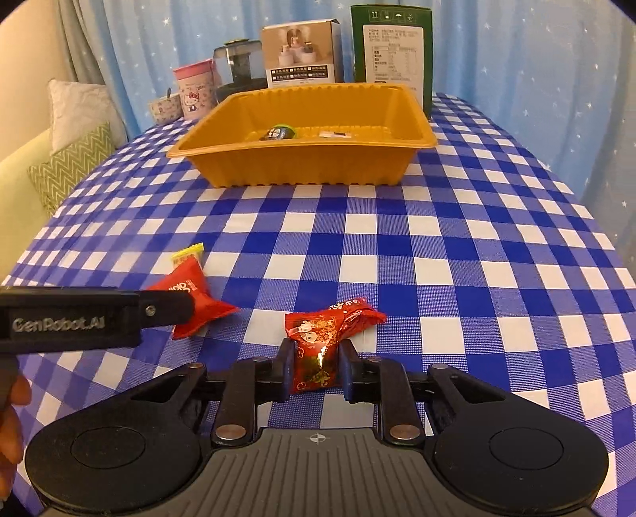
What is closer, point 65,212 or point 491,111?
point 65,212

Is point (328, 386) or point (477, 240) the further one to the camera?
point (477, 240)

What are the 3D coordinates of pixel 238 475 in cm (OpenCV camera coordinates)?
(-1.4, 3.7, 4.4)

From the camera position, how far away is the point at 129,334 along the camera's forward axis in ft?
0.312

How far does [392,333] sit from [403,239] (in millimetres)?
90

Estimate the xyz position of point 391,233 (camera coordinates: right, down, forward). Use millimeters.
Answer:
(62, -35, 243)

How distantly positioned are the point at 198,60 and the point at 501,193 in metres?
1.030

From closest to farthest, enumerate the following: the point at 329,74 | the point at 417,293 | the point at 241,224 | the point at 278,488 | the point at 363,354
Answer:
the point at 278,488, the point at 363,354, the point at 417,293, the point at 241,224, the point at 329,74

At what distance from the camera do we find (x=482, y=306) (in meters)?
0.184

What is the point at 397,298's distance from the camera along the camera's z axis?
197mm

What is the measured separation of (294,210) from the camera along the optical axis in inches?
10.88

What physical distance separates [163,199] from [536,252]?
0.409 m

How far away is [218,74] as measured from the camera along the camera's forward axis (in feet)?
1.829

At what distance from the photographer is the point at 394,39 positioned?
1.104ft

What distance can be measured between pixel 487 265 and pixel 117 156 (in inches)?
26.31

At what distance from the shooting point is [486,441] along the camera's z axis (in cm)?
4.8

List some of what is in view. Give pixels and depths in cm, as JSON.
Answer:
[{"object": "orange tray", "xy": [223, 158], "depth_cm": 27.9}]

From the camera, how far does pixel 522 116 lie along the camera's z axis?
1.880ft
